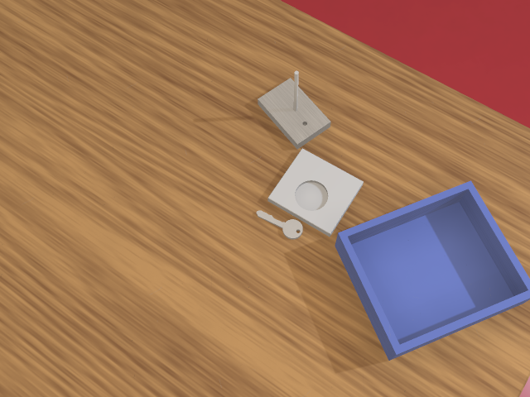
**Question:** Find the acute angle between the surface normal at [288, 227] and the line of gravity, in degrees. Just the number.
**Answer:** 0

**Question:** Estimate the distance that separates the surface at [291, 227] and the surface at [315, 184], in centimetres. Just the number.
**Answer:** 5

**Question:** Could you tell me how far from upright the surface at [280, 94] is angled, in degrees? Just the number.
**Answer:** 90

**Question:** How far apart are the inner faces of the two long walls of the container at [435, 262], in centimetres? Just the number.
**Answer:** 10

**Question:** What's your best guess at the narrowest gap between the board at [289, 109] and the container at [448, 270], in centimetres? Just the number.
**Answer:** 11

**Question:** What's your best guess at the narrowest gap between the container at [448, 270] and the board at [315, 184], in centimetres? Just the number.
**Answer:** 1

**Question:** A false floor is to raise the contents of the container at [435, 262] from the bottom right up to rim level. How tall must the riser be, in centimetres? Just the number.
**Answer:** 3

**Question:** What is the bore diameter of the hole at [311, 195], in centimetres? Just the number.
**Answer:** 3

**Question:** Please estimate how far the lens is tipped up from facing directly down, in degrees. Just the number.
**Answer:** 23

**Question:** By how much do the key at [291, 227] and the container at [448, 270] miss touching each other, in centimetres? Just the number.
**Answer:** 3

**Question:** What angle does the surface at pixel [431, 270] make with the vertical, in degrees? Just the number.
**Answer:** 90

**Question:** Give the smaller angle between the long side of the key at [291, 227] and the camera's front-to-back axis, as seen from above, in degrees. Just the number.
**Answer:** 67

